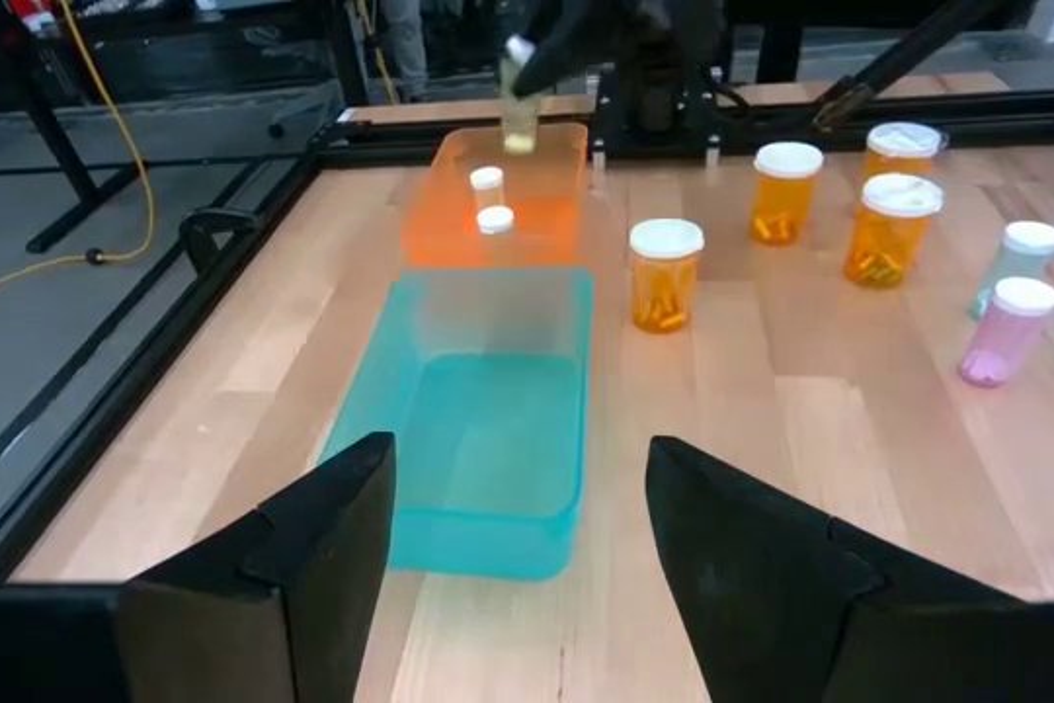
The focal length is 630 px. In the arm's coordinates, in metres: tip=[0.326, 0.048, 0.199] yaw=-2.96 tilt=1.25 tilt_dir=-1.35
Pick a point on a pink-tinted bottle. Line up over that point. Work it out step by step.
Pink-tinted bottle: at (1023, 299)
Going straight down, the gripper lands: below the image
Offset right in the image ≈ 0.268 m
Offset up in the image ≈ 0.205 m
Image right, in the arm's axes = (cos(yaw), sin(yaw)) = (cos(-2.96), sin(-2.96)) = (-0.984, -0.181)
Image up, in the arm's axes = (-sin(yaw), cos(yaw)) = (0.181, -0.984)
Move = offset right * image right + offset up * image up = 0.268 * (-0.984, -0.181) + 0.205 * (0.181, -0.984) = (-0.227, -0.250) m
Target = tip + move = (0.326, 0.048) + (-0.227, -0.250) = (0.099, -0.202) m
Length of the move = sqrt((-0.227)^2 + (-0.250)^2) = 0.338 m
Lined up to begin with (within 0.02 m)? 0.338 >= 0.02, so no
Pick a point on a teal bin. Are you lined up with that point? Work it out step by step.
Teal bin: at (469, 383)
Going straight down, the gripper lands: below the image
Offset right in the image ≈ -0.034 m
Offset up in the image ≈ 0.248 m
Image right, in the arm's axes = (cos(yaw), sin(yaw)) = (cos(-2.96), sin(-2.96)) = (-0.984, -0.181)
Image up, in the arm's axes = (-sin(yaw), cos(yaw)) = (0.181, -0.984)
Move = offset right * image right + offset up * image up = -0.034 * (-0.984, -0.181) + 0.248 * (0.181, -0.984) = (0.078, -0.238) m
Target = tip + move = (0.326, 0.048) + (0.078, -0.238) = (0.404, -0.190) m
Length of the move = sqrt(0.078^2 + (-0.238)^2) = 0.250 m
Lined up (within 0.02 m)? 0.250 >= 0.02, so no
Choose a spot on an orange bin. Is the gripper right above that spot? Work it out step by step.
Orange bin: at (444, 241)
Going straight down, the gripper lands: below the image
Offset right in the image ≈ -0.045 m
Offset up in the image ≈ 0.331 m
Image right, in the arm's axes = (cos(yaw), sin(yaw)) = (cos(-2.96), sin(-2.96)) = (-0.984, -0.181)
Image up, in the arm's axes = (-sin(yaw), cos(yaw)) = (0.181, -0.984)
Move = offset right * image right + offset up * image up = -0.045 * (-0.984, -0.181) + 0.331 * (0.181, -0.984) = (0.104, -0.318) m
Target = tip + move = (0.326, 0.048) + (0.104, -0.318) = (0.430, -0.270) m
Length of the move = sqrt(0.104^2 + (-0.318)^2) = 0.335 m
Lined up (within 0.02 m)? 0.335 >= 0.02, so no
